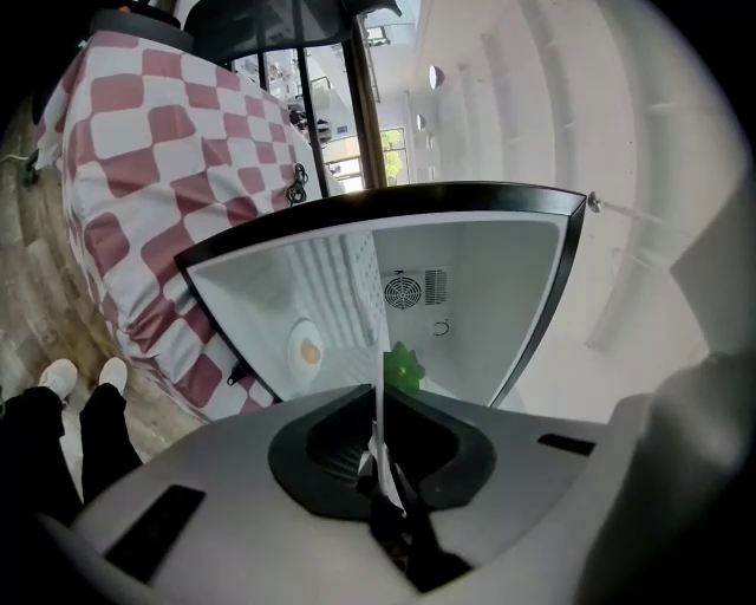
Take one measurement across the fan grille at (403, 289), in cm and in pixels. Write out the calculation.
Real span ≈ 7.6 cm
Edge pixels: (397, 308), (408, 276)
Apparent span = √((408 - 397)² + (308 - 276)²) = 34 px
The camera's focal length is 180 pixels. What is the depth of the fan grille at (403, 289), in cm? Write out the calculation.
Distance from the camera = focal length · real span / apparent span = 180 · 7.6 / 34 = 40.2 cm
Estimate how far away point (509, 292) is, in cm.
19.4
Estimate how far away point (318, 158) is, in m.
0.542
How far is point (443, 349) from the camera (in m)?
0.437
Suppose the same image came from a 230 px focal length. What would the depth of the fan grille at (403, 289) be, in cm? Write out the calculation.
Distance from the camera = focal length · real span / apparent span = 230 · 7.6 / 34 = 51.4 cm
